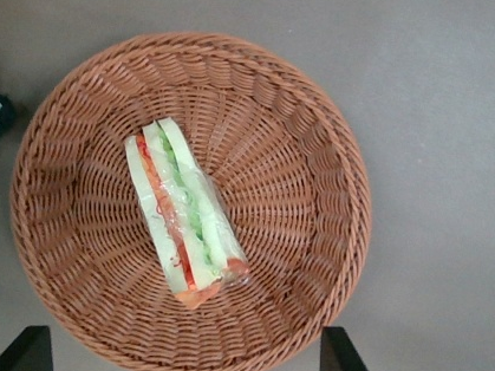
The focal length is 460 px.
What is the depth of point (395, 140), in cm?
39.9
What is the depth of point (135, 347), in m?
0.407
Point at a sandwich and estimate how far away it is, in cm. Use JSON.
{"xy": [182, 212], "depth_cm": 32.6}
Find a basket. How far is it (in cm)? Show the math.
Location: (299, 134)
Edges: (12, 207), (370, 207)
Apparent size = 370 - 12 = 358 px
Real size ~ 28.8 cm
Distance = focal length * real size / apparent size = 460 * 28.8 / 358 = 37.0 cm
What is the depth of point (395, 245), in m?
0.418
